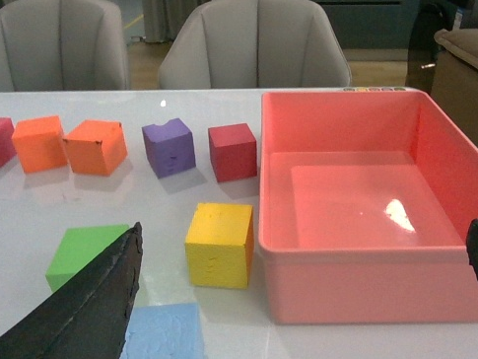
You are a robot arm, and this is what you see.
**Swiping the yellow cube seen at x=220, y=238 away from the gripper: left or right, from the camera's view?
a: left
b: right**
a

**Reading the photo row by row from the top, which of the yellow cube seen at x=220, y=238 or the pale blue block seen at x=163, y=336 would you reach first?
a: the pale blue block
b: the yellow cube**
b

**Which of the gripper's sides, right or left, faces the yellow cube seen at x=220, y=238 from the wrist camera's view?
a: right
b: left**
b

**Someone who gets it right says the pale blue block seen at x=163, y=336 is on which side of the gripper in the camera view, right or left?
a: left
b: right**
a

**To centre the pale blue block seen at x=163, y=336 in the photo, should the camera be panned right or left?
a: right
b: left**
b

